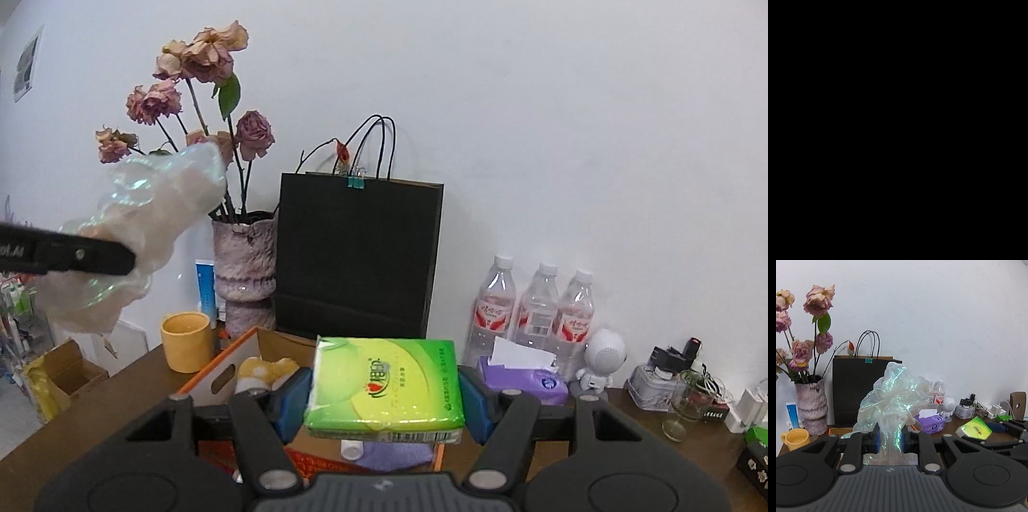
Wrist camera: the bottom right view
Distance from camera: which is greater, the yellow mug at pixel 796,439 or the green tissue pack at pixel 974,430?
the yellow mug
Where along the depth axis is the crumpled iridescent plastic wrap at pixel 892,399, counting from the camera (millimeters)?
151mm
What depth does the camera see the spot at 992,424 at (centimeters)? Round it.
23cm
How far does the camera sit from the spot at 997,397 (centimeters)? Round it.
100cm
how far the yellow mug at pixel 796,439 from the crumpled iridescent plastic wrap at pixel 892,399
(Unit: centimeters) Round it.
49cm
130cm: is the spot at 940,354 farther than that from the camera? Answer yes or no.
no
